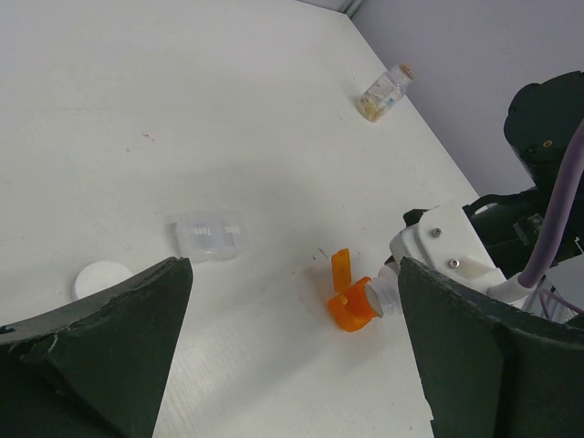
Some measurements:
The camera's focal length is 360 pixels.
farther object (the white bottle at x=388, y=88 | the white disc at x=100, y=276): white bottle
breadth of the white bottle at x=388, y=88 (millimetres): 48
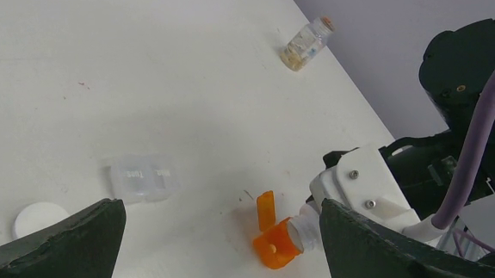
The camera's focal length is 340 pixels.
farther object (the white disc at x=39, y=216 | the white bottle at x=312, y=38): white bottle
